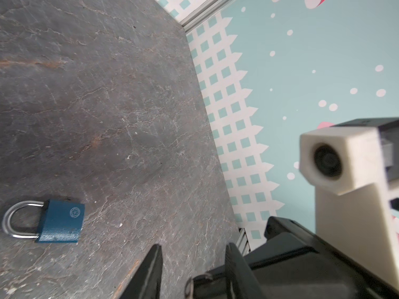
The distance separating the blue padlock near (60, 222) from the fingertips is 15.4cm.
